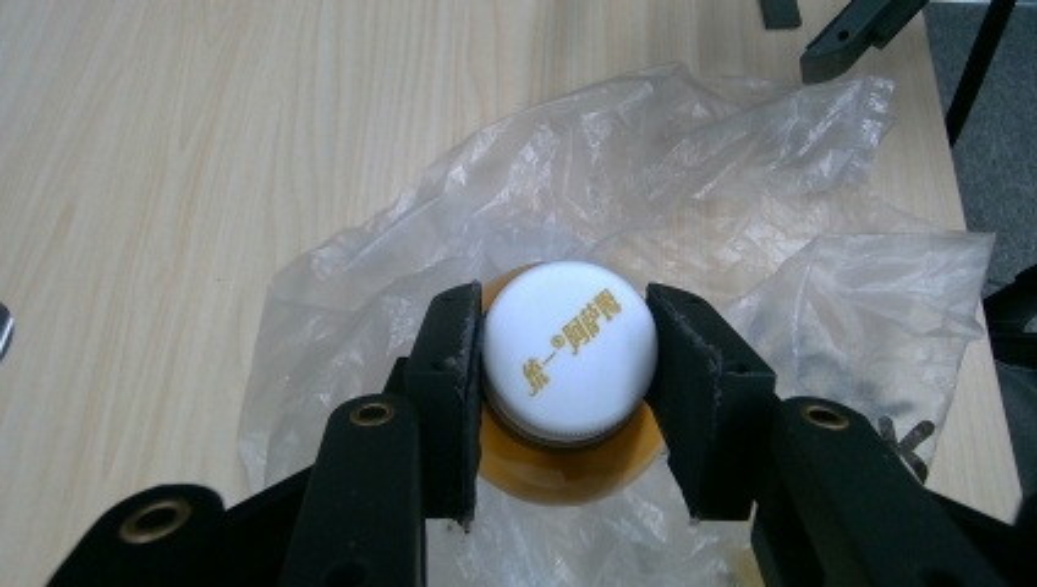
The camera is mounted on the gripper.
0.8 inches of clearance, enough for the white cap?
no
